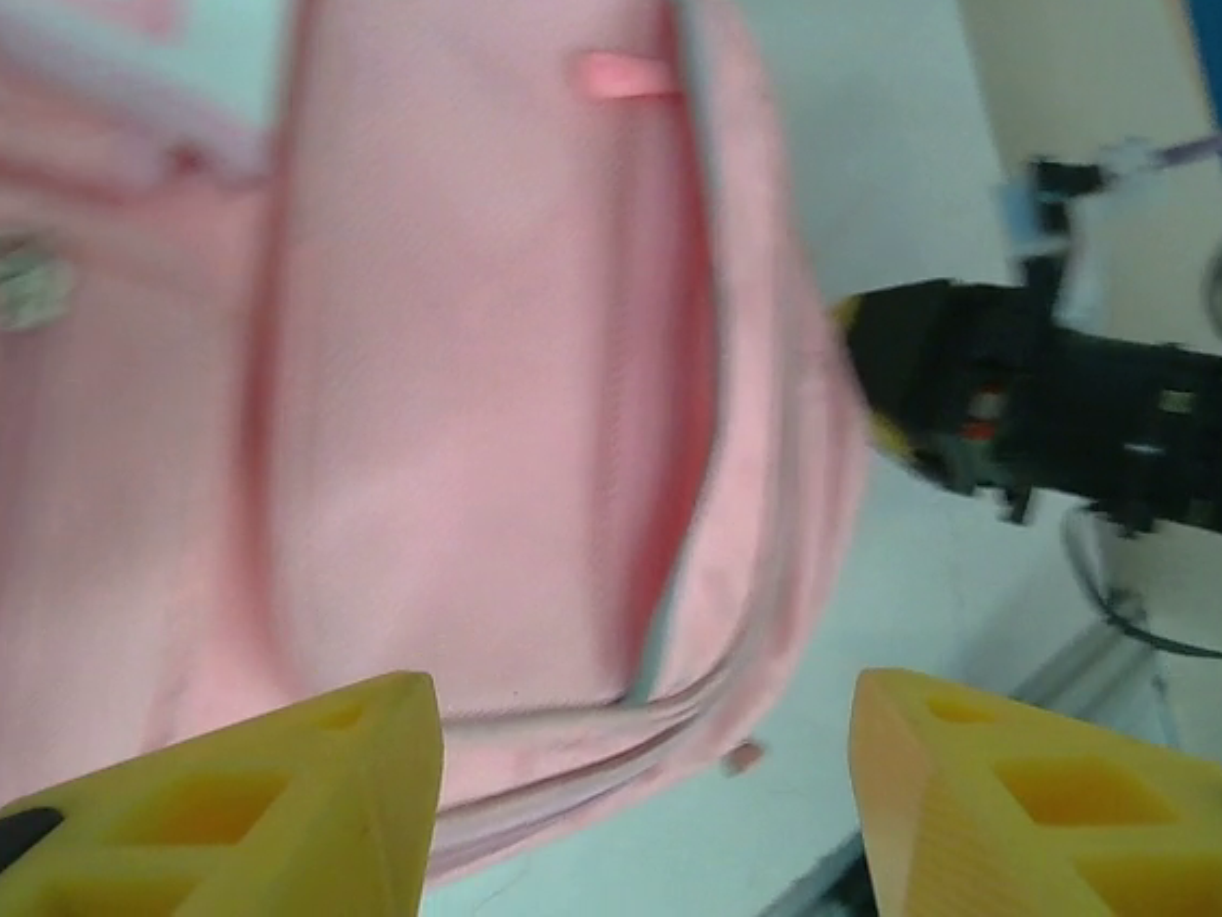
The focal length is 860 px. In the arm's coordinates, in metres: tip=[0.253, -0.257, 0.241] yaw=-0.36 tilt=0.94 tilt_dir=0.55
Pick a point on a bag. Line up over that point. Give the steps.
Bag: at (479, 402)
Going straight down, the gripper lands at: (309, 666)
Gap right in the picture ≈ 0.034 m
Gap up in the picture ≈ 0.060 m
Picture right, in the arm's axes = (cos(yaw), sin(yaw)) = (cos(-0.36), sin(-0.36)) = (0.936, -0.352)
Picture up, in the arm's axes = (-sin(yaw), cos(yaw)) = (0.352, 0.936)
Move = gap right * picture right + gap up * picture up = 0.034 * (0.936, -0.352) + 0.060 * (0.352, 0.936) = (0.053, 0.044) m
Goal = tip + move = (0.253, -0.257) + (0.053, 0.044) = (0.306, -0.213) m
Distance to move = sqrt(0.053^2 + 0.044^2) = 0.069 m
Already lined up (within 0.02 m)? 0.069 >= 0.02, so no
